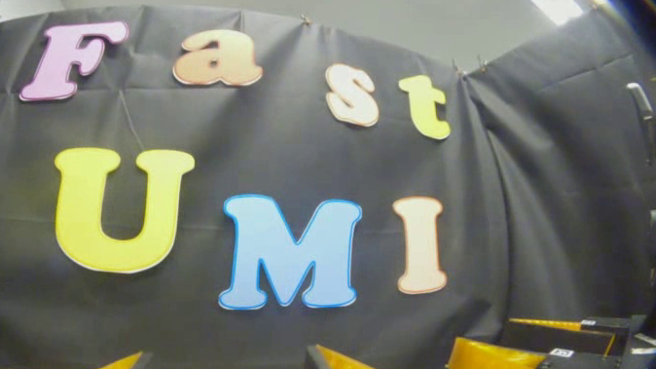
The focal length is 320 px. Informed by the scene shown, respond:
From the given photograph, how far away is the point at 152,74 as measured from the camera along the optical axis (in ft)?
2.213

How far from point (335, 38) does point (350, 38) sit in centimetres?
7.1

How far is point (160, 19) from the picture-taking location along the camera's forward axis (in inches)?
28.22

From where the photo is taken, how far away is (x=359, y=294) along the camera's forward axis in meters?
0.805

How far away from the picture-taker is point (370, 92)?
0.972 metres

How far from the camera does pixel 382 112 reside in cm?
97.4

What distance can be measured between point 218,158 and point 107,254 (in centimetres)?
37.1

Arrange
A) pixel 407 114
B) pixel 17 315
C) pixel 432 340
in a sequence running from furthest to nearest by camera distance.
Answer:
1. pixel 407 114
2. pixel 432 340
3. pixel 17 315

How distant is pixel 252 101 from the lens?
30.69 inches

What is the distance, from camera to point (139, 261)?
1.887 feet

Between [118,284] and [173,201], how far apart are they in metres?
0.260

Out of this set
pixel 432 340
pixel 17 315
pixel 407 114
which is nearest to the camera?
pixel 17 315

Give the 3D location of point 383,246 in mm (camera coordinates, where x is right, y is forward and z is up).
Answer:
(167, 868, -193)

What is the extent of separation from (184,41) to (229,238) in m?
0.637

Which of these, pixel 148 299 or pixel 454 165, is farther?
pixel 454 165

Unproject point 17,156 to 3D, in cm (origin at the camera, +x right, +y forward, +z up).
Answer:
(-72.7, 46.8, 11.0)

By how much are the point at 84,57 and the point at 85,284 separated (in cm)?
69.8

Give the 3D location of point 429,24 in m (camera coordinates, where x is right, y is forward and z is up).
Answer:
(0.616, 1.381, 0.933)

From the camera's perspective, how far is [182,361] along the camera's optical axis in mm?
569

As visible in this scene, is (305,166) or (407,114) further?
(407,114)

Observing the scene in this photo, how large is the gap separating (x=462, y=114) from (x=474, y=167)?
0.777 feet

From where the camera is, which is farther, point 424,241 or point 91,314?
point 424,241

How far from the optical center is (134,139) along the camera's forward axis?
62.3 cm
